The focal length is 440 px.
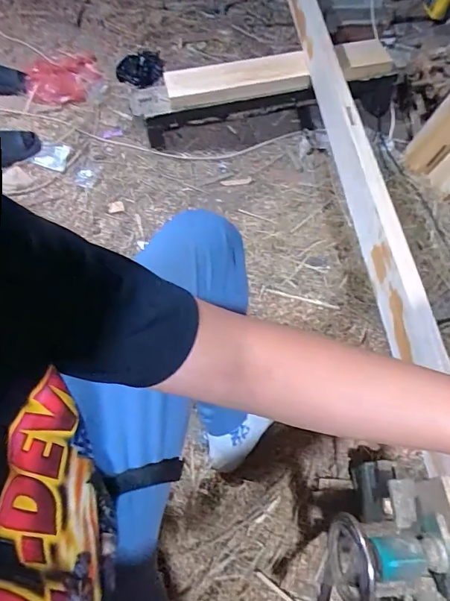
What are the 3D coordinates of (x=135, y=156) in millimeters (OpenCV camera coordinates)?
(-267, -430, 1330)

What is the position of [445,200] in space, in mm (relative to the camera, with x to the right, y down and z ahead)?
(615, -279, 1234)

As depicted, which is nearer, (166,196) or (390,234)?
(390,234)

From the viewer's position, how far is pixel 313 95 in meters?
1.32

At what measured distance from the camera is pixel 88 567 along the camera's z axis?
0.28m

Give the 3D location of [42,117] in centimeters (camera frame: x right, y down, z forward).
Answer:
(-57.7, -57.7, 139.8)

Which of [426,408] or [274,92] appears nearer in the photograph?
[426,408]

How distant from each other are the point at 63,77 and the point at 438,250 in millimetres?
1258

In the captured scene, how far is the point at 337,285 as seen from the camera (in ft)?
3.56

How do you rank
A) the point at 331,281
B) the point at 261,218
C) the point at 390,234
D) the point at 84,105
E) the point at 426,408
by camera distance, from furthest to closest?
the point at 84,105
the point at 261,218
the point at 331,281
the point at 390,234
the point at 426,408

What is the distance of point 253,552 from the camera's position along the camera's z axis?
81.7 cm

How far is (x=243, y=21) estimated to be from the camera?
5.569 ft

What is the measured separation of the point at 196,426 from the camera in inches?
36.85

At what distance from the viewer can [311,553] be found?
2.703 ft

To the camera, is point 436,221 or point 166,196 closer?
point 436,221

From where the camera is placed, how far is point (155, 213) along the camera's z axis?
1.28 metres

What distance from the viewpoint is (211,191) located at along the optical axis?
1318 millimetres

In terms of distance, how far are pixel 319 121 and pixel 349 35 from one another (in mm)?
447

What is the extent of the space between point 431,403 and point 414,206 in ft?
3.13

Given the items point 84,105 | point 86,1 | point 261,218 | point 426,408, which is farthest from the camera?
point 86,1

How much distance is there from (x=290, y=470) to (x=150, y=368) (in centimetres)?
65.2

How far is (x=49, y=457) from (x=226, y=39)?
169.1 centimetres

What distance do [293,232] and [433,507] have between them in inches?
28.53
